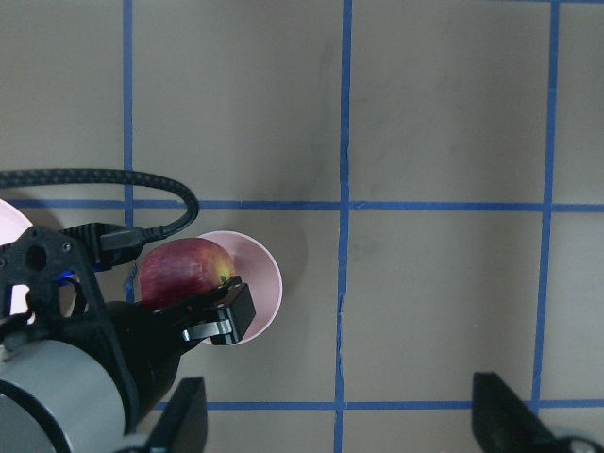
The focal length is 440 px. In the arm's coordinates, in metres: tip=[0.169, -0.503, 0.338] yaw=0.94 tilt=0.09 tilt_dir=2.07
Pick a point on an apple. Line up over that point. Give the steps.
Apple: pixel (190, 266)
Going straight down, the gripper lands at: (306, 270)
Gap right in the image ≈ -0.097 m
Gap up in the image ≈ 0.024 m
Image right, in the arm's axes = (cos(yaw), sin(yaw)) = (cos(0.94), sin(0.94)) = (0.590, 0.808)
Image up, in the arm's axes = (-sin(yaw), cos(yaw)) = (-0.808, 0.590)
Move = gap right · image right + gap up · image up = -0.097 · (0.590, 0.808) + 0.024 · (-0.808, 0.590) = (-0.077, -0.064) m
Goal = tip + move = (0.169, -0.503) + (-0.077, -0.064) = (0.092, -0.567) m
Distance to move = √((-0.077)² + (-0.064)²) = 0.100 m
Already lined up (within 0.02 m)? 0.100 ≥ 0.02, so no
